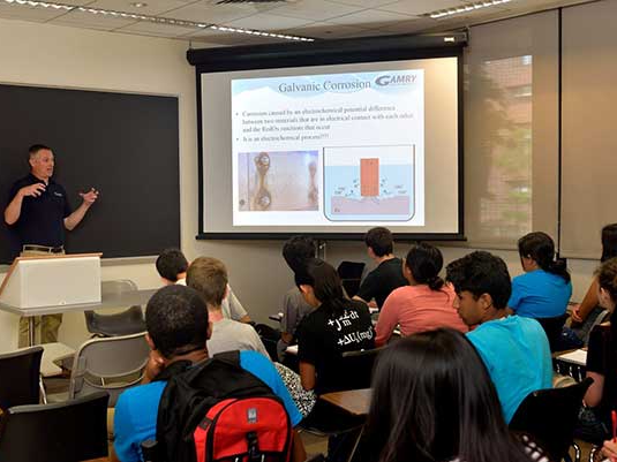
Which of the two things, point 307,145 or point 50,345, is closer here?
point 50,345

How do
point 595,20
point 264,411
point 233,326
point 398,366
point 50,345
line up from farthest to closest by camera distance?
point 595,20, point 50,345, point 233,326, point 264,411, point 398,366

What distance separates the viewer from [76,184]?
622 cm

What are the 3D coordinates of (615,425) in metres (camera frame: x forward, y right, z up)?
(2.02, 0.86, -0.55)

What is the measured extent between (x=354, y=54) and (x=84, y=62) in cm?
240

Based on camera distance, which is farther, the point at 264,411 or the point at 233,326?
the point at 233,326

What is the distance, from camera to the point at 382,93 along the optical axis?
257 inches

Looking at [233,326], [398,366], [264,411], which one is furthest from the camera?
[233,326]

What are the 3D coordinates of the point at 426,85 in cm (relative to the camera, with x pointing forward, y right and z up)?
(641, 105, 130)

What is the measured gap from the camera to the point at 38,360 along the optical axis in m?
3.26

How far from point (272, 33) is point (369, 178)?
1.63 m

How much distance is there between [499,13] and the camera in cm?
615

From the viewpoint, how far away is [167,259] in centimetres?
459

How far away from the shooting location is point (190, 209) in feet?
22.9

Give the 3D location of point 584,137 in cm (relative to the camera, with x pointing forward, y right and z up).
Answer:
(586, 225, 76)

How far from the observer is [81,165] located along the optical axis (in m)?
6.24

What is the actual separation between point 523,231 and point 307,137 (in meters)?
2.13

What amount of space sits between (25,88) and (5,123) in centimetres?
35

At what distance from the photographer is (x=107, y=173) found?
6.41m

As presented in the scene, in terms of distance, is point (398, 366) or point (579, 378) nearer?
point (398, 366)

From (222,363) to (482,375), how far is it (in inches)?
30.3

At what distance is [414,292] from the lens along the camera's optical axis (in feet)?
12.1

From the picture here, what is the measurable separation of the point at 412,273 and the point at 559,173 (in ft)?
9.17
